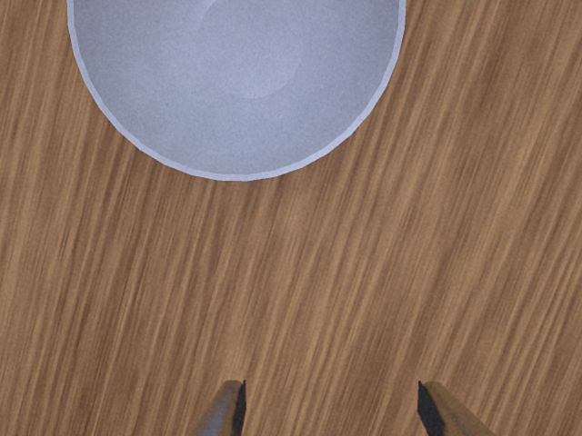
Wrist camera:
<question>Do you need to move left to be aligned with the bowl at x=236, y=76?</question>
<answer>yes</answer>
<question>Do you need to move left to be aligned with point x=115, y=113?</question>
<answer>yes</answer>
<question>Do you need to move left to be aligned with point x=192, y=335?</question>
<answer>yes</answer>
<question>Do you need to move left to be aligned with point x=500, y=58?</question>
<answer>no</answer>
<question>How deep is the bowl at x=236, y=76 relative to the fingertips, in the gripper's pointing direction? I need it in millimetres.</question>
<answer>It's 148 millimetres.</answer>
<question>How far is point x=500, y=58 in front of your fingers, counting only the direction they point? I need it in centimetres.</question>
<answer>14.8 centimetres from the fingertips.</answer>
